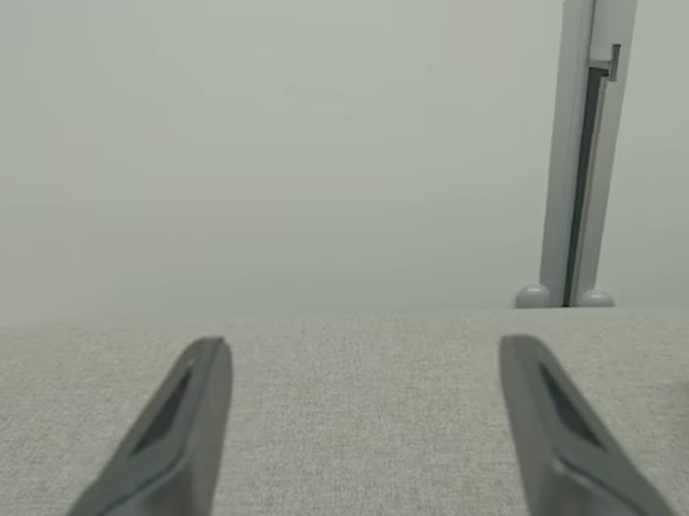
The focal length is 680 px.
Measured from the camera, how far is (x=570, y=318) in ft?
1.46

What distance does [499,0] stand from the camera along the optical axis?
2.229 feet

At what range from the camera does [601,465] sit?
75mm

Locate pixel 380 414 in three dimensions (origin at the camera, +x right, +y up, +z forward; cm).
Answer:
(1.8, -8.0, 34.0)

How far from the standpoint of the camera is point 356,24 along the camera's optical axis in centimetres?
70.0

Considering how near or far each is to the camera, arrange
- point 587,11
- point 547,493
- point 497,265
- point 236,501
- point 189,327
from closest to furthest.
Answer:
point 547,493
point 236,501
point 189,327
point 587,11
point 497,265

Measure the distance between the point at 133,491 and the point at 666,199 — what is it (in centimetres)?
76.4

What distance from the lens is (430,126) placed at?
28.87 inches

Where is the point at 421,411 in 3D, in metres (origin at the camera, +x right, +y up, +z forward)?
(0.039, -0.079, 0.340)

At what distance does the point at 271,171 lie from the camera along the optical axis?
76.7cm

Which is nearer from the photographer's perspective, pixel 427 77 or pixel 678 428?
pixel 678 428

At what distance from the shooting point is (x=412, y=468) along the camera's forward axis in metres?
0.30

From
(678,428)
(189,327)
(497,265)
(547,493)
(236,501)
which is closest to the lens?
(547,493)

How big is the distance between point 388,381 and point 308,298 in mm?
458

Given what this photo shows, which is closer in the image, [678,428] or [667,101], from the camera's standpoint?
[678,428]

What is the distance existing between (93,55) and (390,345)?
0.50 metres

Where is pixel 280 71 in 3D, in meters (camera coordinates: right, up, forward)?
(-0.066, 0.194, 0.723)

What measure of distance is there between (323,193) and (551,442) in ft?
2.30

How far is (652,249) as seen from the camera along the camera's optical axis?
75.5cm

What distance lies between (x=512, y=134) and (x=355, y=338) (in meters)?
0.39

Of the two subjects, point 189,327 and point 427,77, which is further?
point 427,77

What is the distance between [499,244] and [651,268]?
0.18 metres

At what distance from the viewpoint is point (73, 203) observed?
0.80 metres
